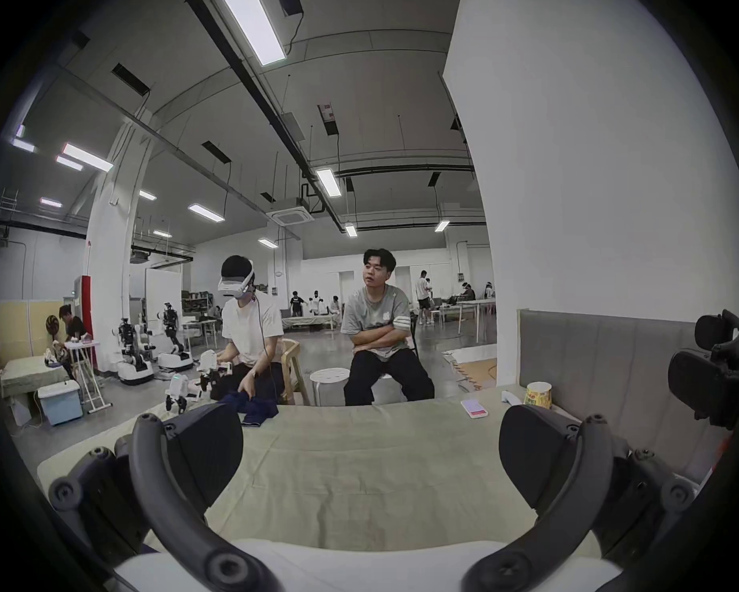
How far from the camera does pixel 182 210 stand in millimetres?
6599

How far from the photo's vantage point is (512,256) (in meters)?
1.148

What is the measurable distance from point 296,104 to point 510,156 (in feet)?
16.508

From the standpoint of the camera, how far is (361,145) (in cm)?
555.1

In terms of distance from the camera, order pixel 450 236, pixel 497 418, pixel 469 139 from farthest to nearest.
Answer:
1. pixel 450 236
2. pixel 469 139
3. pixel 497 418

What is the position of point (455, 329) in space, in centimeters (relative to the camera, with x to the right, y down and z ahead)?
(237.6, 91.0, 592.6)

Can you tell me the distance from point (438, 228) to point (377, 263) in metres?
7.443

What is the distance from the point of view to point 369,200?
8.907 metres

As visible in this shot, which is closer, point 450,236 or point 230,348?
point 230,348

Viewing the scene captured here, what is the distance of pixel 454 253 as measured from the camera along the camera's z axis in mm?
8775

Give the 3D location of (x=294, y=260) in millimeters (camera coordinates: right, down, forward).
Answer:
(-3090, -1478, 8914)

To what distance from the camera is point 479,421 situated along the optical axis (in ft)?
2.308

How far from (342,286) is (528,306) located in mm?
8025

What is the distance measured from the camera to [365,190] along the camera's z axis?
326.02 inches

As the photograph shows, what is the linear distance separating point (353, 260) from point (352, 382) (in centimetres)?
787.6

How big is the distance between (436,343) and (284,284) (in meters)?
6.674

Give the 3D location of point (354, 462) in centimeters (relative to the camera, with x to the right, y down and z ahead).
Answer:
(-4.5, 49.6, 55.8)

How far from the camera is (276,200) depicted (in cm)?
809.2

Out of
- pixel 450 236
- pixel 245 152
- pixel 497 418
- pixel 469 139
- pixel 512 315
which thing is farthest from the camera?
pixel 450 236

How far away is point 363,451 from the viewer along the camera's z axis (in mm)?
614

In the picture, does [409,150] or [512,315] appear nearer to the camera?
[512,315]

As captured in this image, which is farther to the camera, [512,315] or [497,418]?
[512,315]

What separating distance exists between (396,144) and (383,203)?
3635 millimetres
